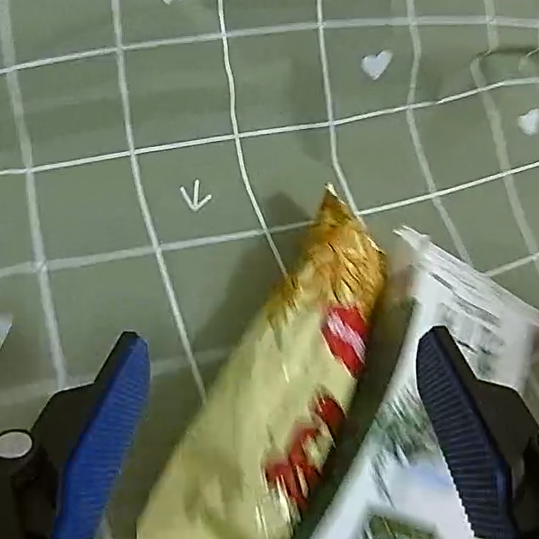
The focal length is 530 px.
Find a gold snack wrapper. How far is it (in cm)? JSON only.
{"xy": [225, 503], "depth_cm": 12.8}
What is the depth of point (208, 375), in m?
0.176
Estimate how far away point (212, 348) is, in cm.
18.3
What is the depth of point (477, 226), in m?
0.258
